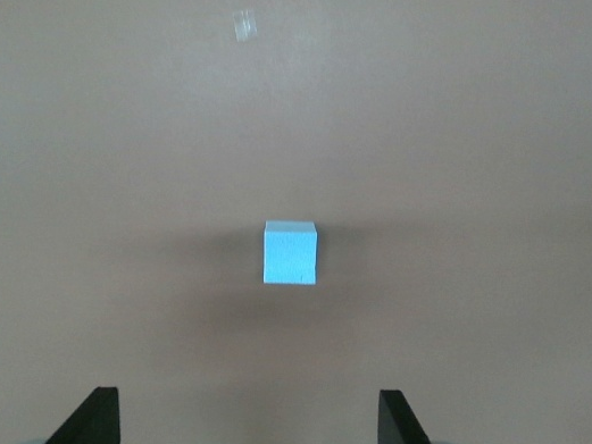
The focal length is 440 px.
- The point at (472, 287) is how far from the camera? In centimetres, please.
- 58.0 centimetres
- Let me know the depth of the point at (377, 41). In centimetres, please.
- 50.6 centimetres
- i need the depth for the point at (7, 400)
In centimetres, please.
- 59.7 centimetres
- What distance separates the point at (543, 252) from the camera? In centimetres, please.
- 57.1 centimetres
